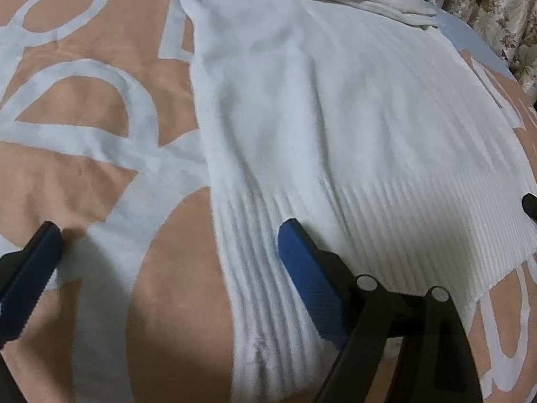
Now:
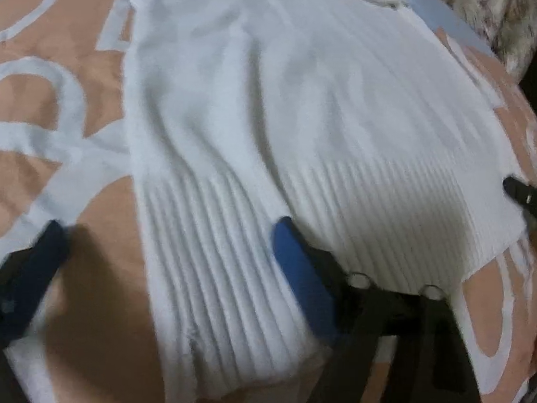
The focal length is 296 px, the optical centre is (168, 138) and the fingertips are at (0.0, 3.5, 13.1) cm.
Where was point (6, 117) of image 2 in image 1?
[70, 120]
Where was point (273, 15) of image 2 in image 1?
[321, 33]
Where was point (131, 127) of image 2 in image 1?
[207, 138]
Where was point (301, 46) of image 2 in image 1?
[351, 66]
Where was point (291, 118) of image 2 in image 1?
[351, 137]
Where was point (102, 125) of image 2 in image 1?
[178, 134]
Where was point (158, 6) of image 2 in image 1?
[216, 18]
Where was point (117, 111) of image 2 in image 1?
[192, 121]
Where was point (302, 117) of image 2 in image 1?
[360, 135]
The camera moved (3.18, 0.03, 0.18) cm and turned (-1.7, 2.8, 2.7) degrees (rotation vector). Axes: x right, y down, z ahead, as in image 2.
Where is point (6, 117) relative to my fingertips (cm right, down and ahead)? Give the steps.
Match in image 1: (70, 120)
Lens distortion: too large to triangulate
Estimated depth ≈ 15.9 cm
Right of the camera ≈ -9.8 cm
Down from the camera ≈ -1.3 cm
Offset = (right, down, depth) - fingertips = (-9.8, -1.3, 15.9) - (0.0, 3.5, 13.1) = (-9.8, -4.8, 2.8) cm
Would the fingertips close on that exact spot? no
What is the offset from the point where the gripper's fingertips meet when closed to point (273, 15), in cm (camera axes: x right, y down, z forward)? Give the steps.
Match in image 1: (321, 33)
Lens distortion: too large to triangulate
Estimated depth ≈ 23.5 cm
Right of the camera ≈ 9.3 cm
Down from the camera ≈ -11.0 cm
Offset = (right, down, depth) - fingertips = (9.3, -11.0, 23.5) - (0.0, 3.5, 13.1) = (9.3, -14.5, 10.4) cm
Would the fingertips close on that exact spot? no
